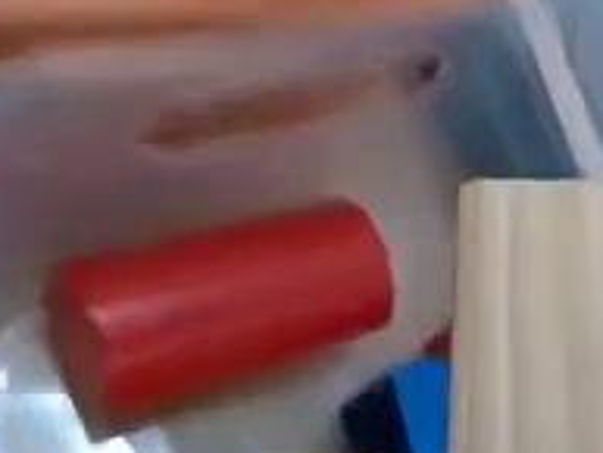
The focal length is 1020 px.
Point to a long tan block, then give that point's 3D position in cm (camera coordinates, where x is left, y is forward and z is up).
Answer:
(560, 448), at (-2.5, 9.3, -2.1)

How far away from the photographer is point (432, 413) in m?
0.189

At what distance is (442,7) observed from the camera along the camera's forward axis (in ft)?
0.556

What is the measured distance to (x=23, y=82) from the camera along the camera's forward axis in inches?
5.95

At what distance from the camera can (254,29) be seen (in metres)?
0.159

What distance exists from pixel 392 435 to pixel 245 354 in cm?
3.2

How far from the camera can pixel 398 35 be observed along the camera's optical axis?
167 mm

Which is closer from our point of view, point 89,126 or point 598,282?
point 598,282

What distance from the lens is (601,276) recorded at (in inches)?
4.04

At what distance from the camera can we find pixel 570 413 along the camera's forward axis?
95mm

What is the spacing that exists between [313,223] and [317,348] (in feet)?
0.081

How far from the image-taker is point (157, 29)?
0.156 metres

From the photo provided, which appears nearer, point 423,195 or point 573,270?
point 573,270

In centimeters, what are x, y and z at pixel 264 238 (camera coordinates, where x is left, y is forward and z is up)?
(0.6, 19.9, -0.3)

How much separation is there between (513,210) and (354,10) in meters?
0.066

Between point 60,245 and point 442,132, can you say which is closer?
point 60,245

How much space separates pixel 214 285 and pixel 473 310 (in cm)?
9.5

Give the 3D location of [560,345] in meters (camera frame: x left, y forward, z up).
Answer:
(-0.026, 0.099, -0.012)
